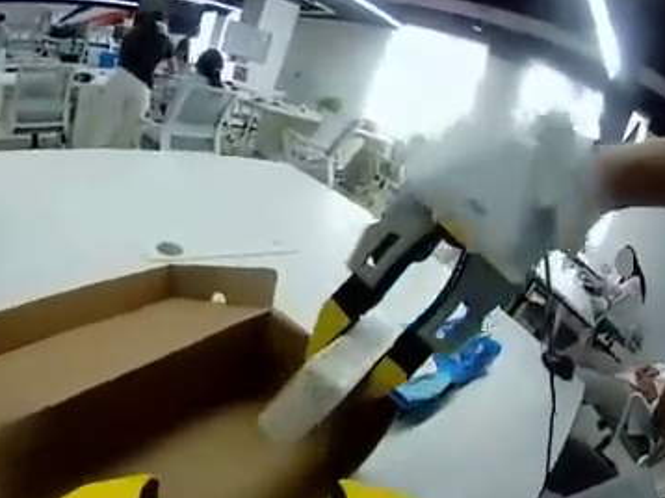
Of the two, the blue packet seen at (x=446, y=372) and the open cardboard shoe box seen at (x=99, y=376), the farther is the blue packet.
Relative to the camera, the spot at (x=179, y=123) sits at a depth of 233 centimeters.
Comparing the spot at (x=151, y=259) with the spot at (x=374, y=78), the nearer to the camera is the spot at (x=151, y=259).
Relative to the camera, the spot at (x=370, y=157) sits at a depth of 420 centimeters.
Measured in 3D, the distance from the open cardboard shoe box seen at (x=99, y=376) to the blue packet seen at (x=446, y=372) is 41 centimeters.
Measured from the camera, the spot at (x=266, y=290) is 37 centimeters away.
